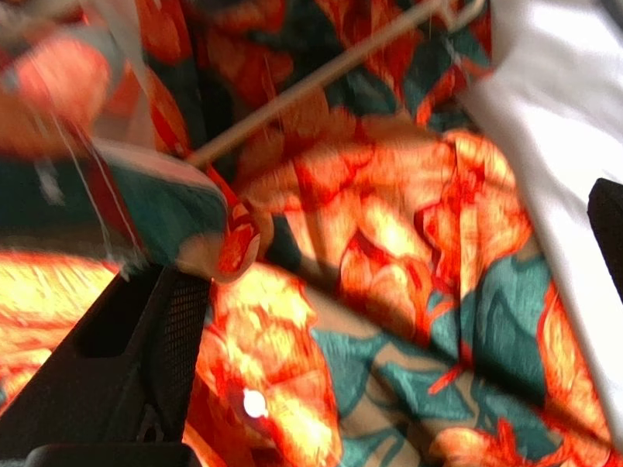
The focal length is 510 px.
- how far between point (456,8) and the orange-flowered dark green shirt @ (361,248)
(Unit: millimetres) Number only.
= 164
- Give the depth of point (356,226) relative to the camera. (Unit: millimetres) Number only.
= 296
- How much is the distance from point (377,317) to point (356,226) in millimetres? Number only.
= 54
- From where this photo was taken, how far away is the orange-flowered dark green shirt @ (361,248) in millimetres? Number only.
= 293
